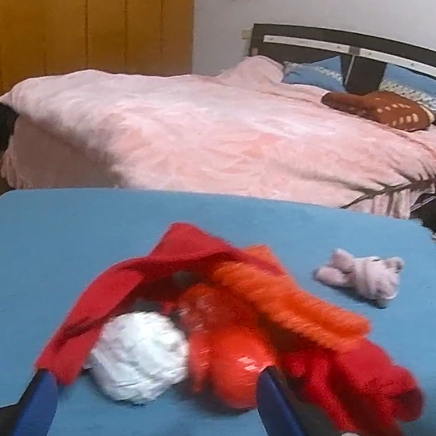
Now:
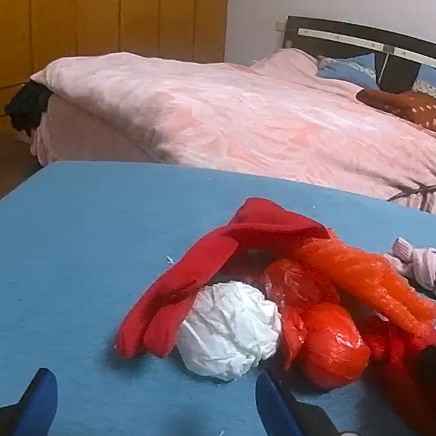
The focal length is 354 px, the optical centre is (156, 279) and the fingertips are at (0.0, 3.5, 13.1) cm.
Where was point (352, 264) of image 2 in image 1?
[255, 289]
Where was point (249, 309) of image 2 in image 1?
[149, 339]
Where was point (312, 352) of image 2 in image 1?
[216, 377]
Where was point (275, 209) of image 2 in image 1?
[193, 235]
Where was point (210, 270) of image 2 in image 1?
[106, 304]
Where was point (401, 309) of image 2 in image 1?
[314, 329]
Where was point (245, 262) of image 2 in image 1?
[171, 285]
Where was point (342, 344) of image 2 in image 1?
[243, 368]
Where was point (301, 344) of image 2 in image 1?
[206, 369]
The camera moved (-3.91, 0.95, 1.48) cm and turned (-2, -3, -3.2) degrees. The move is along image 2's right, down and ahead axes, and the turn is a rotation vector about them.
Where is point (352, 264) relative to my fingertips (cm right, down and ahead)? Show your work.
Same point in image 1: (255, 289)
Lens distortion: too large to triangulate
Estimated depth ≈ 16.0 cm
Right of the camera ≈ 10.0 cm
Down from the camera ≈ -0.7 cm
Offset = (right, down, depth) − fingertips = (10.0, -0.7, 16.0) − (0.0, 3.5, 13.1) = (10.0, -4.2, 2.9) cm
Between the fingers? no
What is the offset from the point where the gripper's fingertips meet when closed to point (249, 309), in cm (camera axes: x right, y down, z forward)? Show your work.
Same point in image 1: (149, 339)
Lens distortion: small
With the camera's turn undone = (149, 339) rotated by (2, 3, 3.2) degrees = (165, 326)
Parallax in x = 165 − 249 = -84 px
Pixels from centre = 165 − 156 = 9 px
Depth = (focal length × move right − pixels from centre × move ahead) ÷ parallax = (354 × (-3.91) − 9 × 1.48) ÷ (-84) = (-1384.14 − 13.32) ÷ (-84) = -1397.46 ÷ (-84) = 16.6 cm
Right of the camera ≈ 4.5 cm
Down from the camera ≈ 1.5 cm
Offset = (right, down, depth) − fingertips = (4.5, 1.5, 16.6) − (0.0, 3.5, 13.1) = (4.5, -2.0, 3.5) cm
Between the fingers? no
